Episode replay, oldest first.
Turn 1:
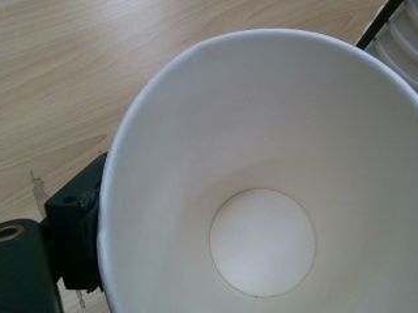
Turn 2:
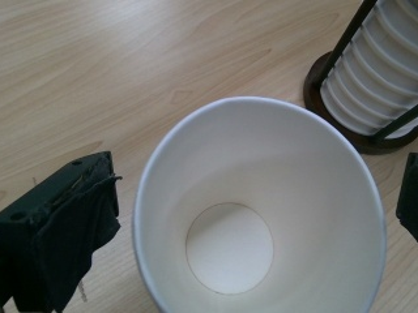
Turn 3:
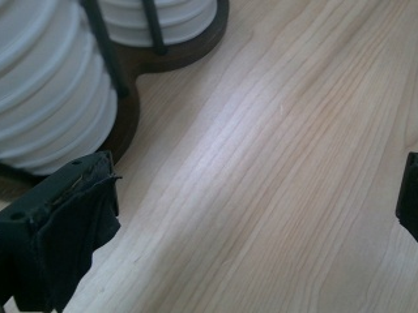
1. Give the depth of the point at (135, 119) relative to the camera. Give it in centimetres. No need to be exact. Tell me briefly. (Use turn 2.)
Somewhere near 23 centimeters.
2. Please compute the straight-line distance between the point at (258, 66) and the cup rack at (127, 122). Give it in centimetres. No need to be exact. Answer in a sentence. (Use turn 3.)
That's roughly 9 centimeters.
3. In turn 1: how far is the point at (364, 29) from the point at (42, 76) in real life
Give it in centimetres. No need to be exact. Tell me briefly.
Looks like 31 centimeters.
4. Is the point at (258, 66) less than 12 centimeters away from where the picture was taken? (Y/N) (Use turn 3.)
N
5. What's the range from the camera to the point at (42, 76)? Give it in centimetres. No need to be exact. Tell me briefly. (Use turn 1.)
Approximately 23 centimeters.
